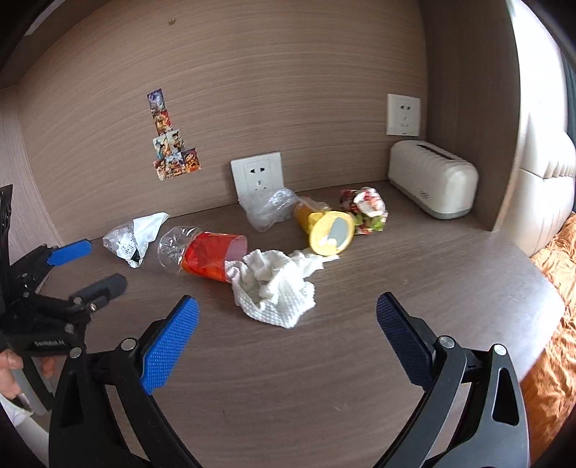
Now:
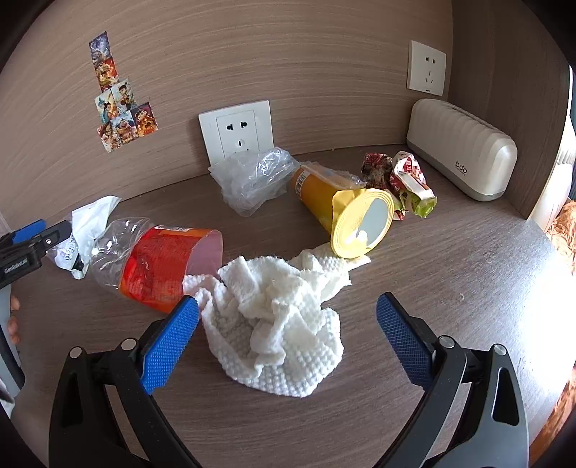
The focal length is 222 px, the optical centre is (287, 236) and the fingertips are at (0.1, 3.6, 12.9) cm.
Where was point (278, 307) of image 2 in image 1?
[275, 271]
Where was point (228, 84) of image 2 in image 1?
[251, 140]
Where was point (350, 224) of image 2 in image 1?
[322, 232]
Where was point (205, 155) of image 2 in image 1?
[235, 190]
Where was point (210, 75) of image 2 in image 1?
[238, 133]
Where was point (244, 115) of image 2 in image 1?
[262, 162]
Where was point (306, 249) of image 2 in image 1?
[297, 250]
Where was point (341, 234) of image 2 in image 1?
[316, 239]
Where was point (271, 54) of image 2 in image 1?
[280, 118]
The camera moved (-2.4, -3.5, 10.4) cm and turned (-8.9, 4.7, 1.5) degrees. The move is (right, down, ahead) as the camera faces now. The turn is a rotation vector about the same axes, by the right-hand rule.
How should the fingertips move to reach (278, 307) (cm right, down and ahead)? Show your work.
Same point in image 1: (275, 271)
Lens distortion: small
With the camera's turn undone = (275, 271) rotated by (8.9, -4.7, -1.5) degrees = (257, 237)
Parallax in y = 237 - 307 = -70 px
Pixels from centre = 237 - 236 = 1 px
Depth = (focal length * move down - pixels from centre * move ahead) / parallax = (222 * (-3.5) - 1 * 10.4) / (-70) = (-777 - 10.4) / (-70) = -787.4 / (-70) = 11.2 cm
Right of the camera = (x - centre x) * depth / focal length = (278 - 287) * 11.2 / 222 = -0.5 cm
Down from the camera = (y - centre y) * depth / focal length = (307 - 236) * 11.2 / 222 = 3.6 cm
Offset = (right, down, depth) - fingertips = (-0.5, 3.6, 11.2) - (0.1, 3.6, 12.9) = (-0.6, 0.0, -1.7) cm
Between the fingers? yes
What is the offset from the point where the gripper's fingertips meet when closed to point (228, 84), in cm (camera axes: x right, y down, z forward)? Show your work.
Same point in image 1: (251, 140)
Lens distortion: too large to triangulate
Estimated depth ≈ 20.3 cm
Right of the camera ≈ -6.7 cm
Down from the camera ≈ -17.3 cm
Offset = (right, down, depth) - fingertips = (-6.7, -17.3, 20.3) - (0.1, 3.6, 12.9) = (-6.8, -20.9, 7.4) cm
Between the fingers? no
